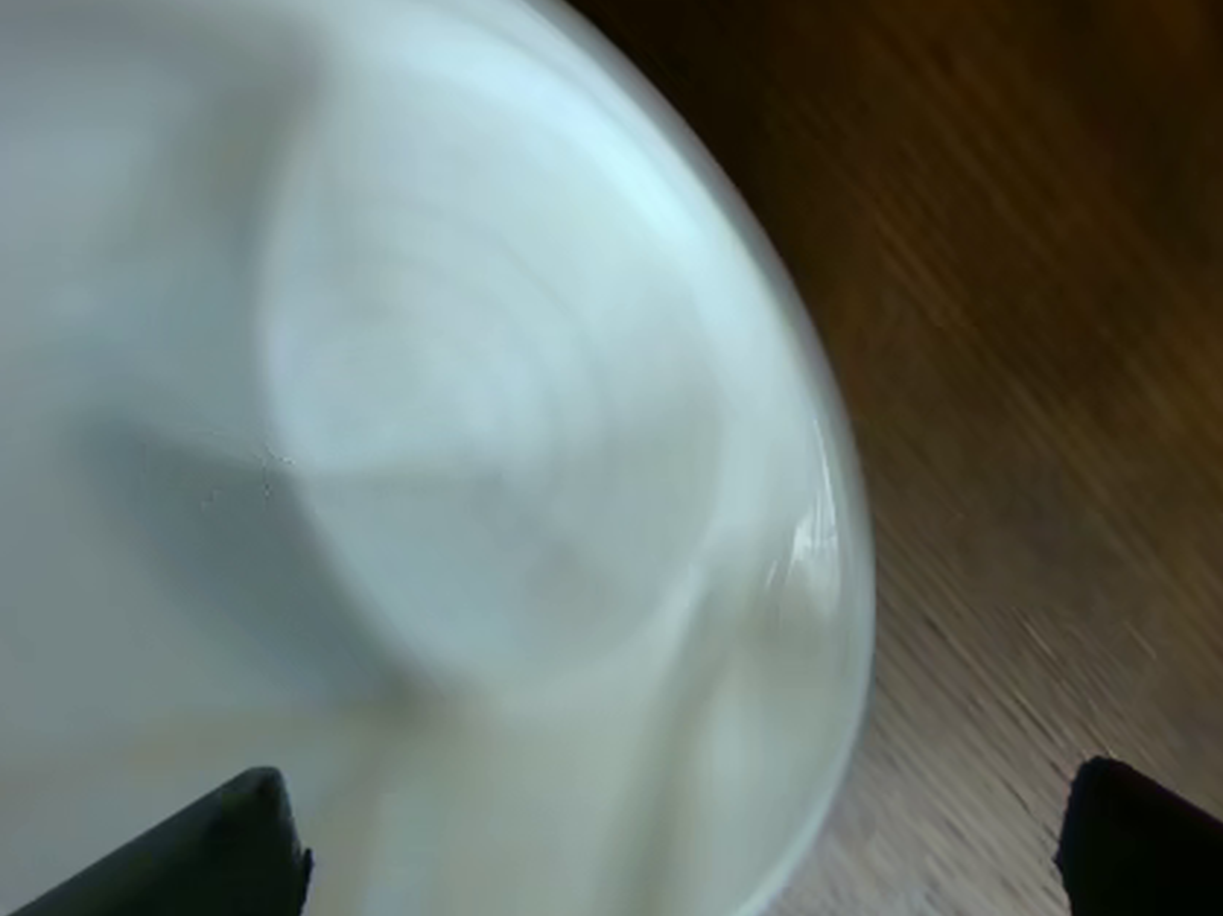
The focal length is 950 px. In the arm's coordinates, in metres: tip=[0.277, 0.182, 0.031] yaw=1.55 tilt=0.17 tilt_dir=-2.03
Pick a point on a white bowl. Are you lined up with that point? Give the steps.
White bowl: at (310, 479)
Where the gripper would land: (728, 622)
Gap right in the picture ≈ -0.060 m
Gap up in the picture ≈ 0.017 m
Picture right, in the arm's axes = (cos(yaw), sin(yaw)) = (cos(1.55), sin(1.55)) = (0.021, 1.000)
Picture up, in the arm's axes = (-sin(yaw), cos(yaw)) = (-1.000, 0.021)
Move = gap right × picture right + gap up × picture up = -0.060 × (0.021, 1.000) + 0.017 × (-1.000, 0.021) = (-0.018, -0.060) m
New position = tip + move = (0.277, 0.182) + (-0.018, -0.060) = (0.259, 0.122) m
Length of the move = √((-0.018)² + (-0.060)²) = 0.063 m
Lined up (within 0.02 m)? 0.063 ≥ 0.02, so no
